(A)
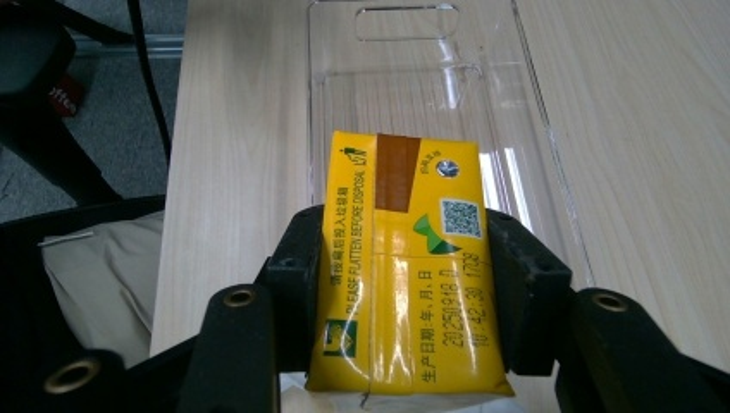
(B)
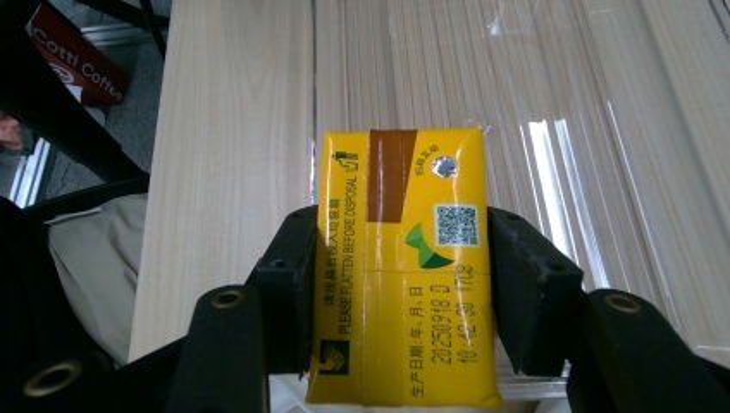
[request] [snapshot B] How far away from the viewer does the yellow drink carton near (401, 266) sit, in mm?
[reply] Somewhere near 74 millimeters.
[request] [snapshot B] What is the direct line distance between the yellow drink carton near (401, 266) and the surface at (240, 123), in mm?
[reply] Around 198 millimeters.
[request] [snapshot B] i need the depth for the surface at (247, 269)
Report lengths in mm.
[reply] Approximately 207 millimeters.
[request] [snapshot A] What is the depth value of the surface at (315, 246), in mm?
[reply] 81 millimeters.
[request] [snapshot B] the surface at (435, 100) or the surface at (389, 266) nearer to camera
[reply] Should be the surface at (389, 266).
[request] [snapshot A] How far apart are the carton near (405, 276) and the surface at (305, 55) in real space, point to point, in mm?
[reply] That's roughly 322 millimeters.
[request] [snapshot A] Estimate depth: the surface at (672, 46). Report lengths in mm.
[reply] About 360 millimeters from the camera.
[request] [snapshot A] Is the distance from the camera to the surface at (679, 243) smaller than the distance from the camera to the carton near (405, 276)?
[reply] No
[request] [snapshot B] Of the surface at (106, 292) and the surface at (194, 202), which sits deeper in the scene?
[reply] The surface at (106, 292) is further.
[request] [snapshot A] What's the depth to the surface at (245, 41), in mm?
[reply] It's 358 millimeters away.
